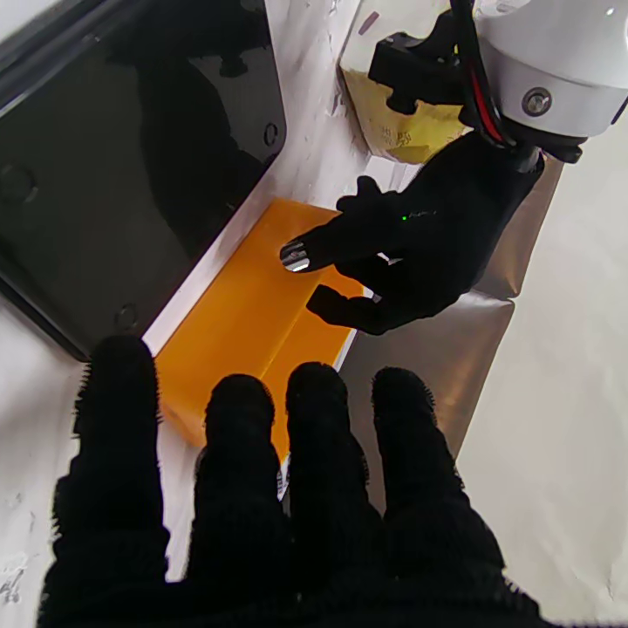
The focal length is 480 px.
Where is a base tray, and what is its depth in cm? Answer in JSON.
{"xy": [105, 174], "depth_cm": 15.9}
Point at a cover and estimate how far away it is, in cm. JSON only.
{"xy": [246, 323], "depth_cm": 26.2}
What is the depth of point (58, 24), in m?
0.138
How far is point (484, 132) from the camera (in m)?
0.223
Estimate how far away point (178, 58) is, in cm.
17.2
